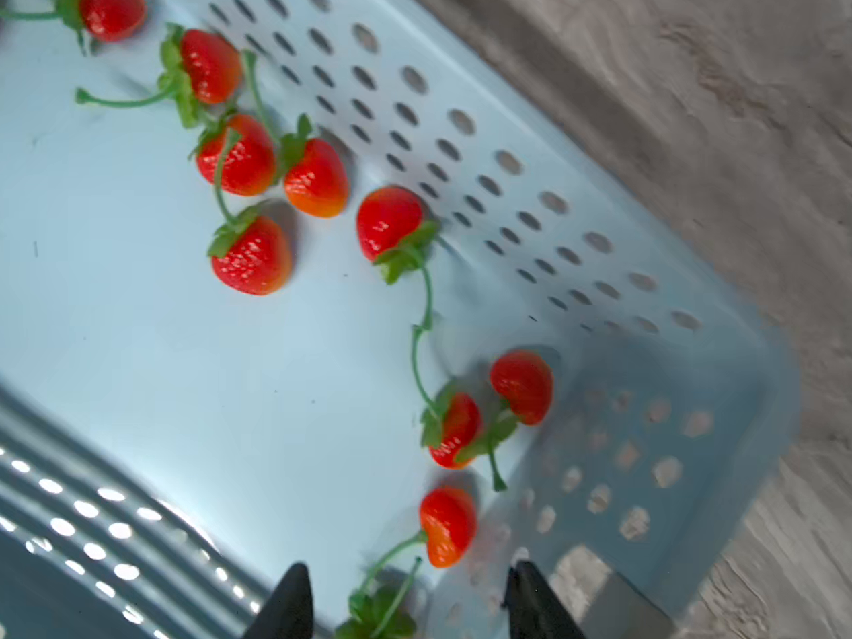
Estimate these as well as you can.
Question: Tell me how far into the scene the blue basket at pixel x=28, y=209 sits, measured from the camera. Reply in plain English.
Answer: From where the picture was taken, the blue basket at pixel x=28, y=209 is about 16.4 cm away.

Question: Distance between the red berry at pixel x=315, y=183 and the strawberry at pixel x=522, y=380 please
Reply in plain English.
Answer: The straight-line distance between the red berry at pixel x=315, y=183 and the strawberry at pixel x=522, y=380 is 10.1 cm.

